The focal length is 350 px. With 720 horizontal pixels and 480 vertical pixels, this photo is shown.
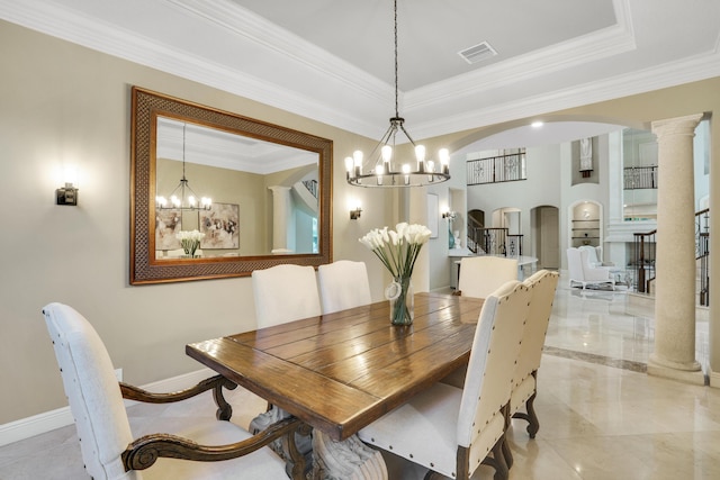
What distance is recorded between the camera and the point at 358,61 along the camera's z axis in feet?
10.6

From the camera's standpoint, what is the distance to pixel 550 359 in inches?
140

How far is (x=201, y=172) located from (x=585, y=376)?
3.83 metres

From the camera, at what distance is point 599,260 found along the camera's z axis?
9820 mm

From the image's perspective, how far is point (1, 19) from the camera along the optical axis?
2.13 meters

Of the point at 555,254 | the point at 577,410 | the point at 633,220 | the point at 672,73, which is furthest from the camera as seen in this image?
the point at 555,254

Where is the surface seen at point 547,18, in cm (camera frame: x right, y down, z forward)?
(138, -163, 259)

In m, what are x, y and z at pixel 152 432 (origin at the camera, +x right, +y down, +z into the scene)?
(-0.85, 0.79, 1.44)

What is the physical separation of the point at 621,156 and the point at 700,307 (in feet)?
23.9

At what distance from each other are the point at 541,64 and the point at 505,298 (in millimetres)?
2794

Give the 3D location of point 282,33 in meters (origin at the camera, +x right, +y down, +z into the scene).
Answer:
(-0.60, -1.62, 2.75)

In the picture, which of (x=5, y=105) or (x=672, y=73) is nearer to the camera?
(x=5, y=105)

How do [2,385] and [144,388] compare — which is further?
[144,388]

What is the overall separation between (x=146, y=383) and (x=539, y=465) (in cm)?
271

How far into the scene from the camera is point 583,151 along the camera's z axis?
11367 mm

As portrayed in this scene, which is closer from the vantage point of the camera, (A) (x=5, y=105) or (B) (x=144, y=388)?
(A) (x=5, y=105)

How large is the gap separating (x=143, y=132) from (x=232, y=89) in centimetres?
91

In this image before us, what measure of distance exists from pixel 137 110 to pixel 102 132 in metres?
0.29

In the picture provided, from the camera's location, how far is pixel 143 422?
2.30m

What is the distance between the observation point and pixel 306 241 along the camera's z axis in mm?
3869

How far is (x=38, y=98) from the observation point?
88.6 inches

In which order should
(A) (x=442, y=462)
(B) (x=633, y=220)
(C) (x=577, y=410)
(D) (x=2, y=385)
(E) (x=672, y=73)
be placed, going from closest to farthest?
1. (A) (x=442, y=462)
2. (D) (x=2, y=385)
3. (C) (x=577, y=410)
4. (E) (x=672, y=73)
5. (B) (x=633, y=220)

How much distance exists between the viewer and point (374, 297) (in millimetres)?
4676
